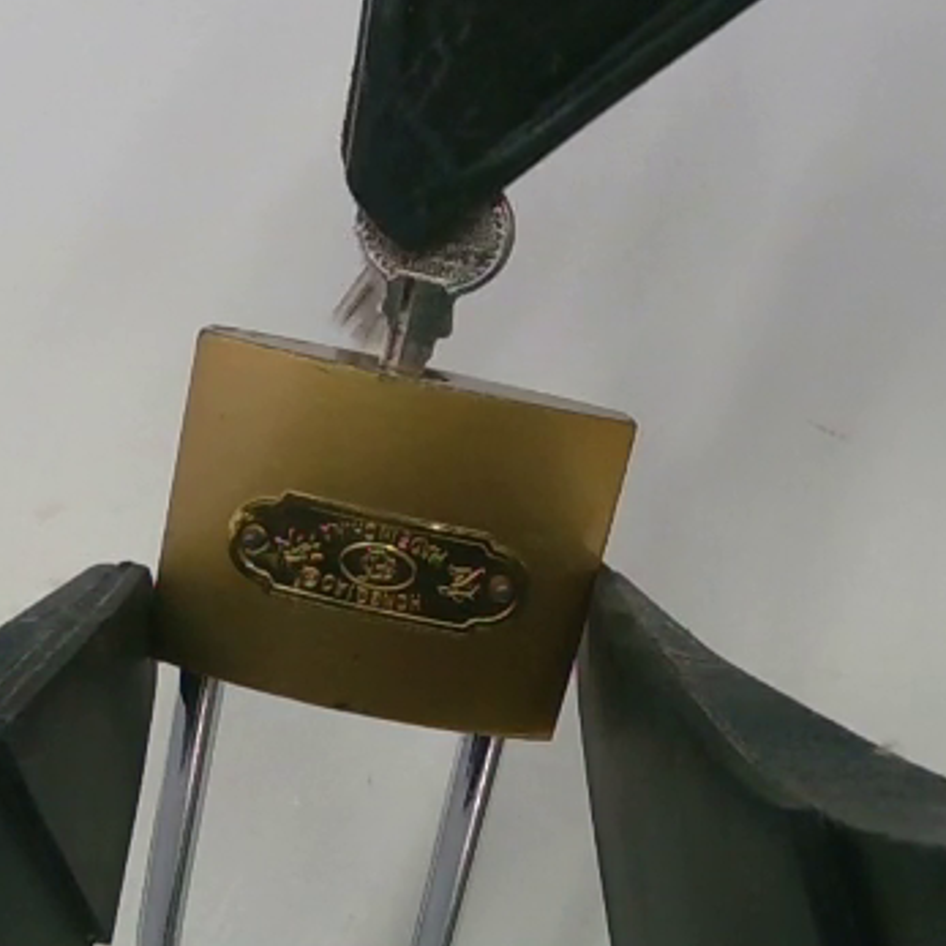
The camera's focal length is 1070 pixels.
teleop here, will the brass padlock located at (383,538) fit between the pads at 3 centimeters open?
no

